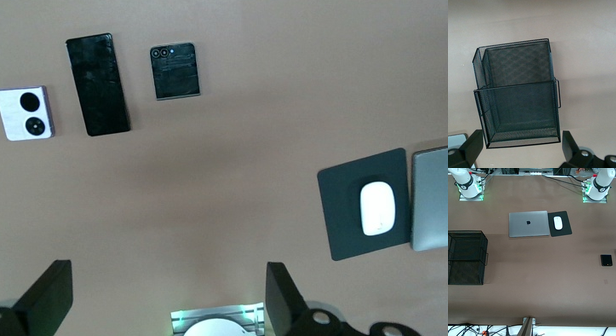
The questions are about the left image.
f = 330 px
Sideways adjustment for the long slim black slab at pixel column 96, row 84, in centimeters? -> 14.1 centimeters left
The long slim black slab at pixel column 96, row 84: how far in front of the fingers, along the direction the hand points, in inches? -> 14.7 inches
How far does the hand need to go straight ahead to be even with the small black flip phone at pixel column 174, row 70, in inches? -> 14.7 inches
